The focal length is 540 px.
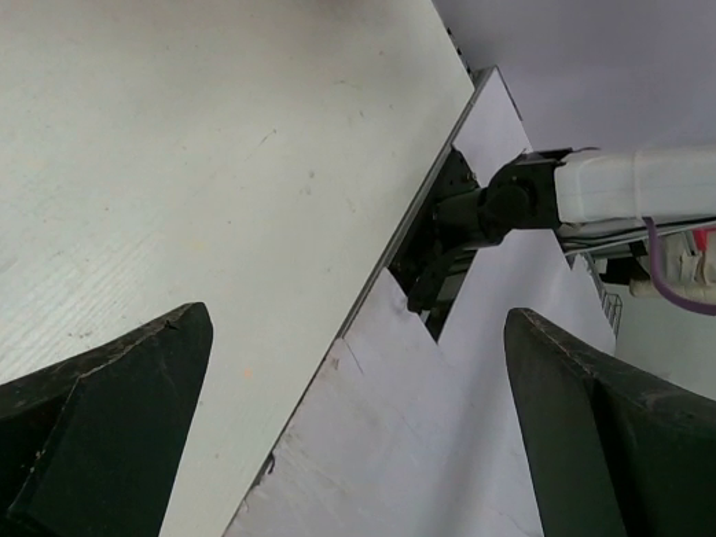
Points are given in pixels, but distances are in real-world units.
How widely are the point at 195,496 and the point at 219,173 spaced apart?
0.21m

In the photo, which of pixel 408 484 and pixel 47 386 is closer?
pixel 47 386

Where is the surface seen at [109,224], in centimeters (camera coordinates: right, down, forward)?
(-14.7, -2.6, 32.2)

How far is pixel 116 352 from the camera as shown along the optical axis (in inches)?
4.24

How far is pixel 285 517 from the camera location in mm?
396

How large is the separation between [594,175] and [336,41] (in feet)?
0.85

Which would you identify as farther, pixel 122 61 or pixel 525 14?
pixel 525 14

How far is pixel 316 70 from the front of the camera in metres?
0.47

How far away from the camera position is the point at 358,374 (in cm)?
46.9

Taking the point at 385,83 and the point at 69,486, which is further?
the point at 385,83

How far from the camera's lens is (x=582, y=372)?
0.09 metres

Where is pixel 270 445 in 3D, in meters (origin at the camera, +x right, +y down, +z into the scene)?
(-0.063, 0.128, 0.393)

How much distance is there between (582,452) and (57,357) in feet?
0.93

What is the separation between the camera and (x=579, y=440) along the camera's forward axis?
95 millimetres

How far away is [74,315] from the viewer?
30.3cm

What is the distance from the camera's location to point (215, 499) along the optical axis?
35.6 cm

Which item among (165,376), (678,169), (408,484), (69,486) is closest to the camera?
(69,486)

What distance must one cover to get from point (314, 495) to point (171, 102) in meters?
0.31

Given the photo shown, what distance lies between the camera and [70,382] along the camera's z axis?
92 mm

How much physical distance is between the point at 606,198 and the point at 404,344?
225 mm

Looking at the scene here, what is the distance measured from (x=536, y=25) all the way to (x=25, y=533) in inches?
29.26

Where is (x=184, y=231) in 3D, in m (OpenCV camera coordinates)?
(-0.114, -0.025, 0.360)

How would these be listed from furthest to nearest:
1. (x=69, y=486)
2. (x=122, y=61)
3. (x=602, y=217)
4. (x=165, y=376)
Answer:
(x=602, y=217)
(x=122, y=61)
(x=165, y=376)
(x=69, y=486)
